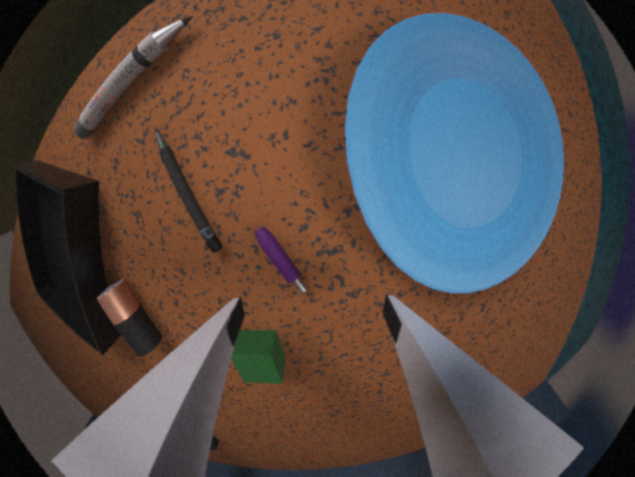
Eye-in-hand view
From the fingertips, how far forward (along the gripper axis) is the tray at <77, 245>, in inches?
0.4 inches
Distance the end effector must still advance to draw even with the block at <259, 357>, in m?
0.005 meters
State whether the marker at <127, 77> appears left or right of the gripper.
left
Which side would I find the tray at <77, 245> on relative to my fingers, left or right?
left
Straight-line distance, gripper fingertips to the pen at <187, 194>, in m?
0.094 meters
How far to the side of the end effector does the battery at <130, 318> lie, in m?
0.146 meters to the left
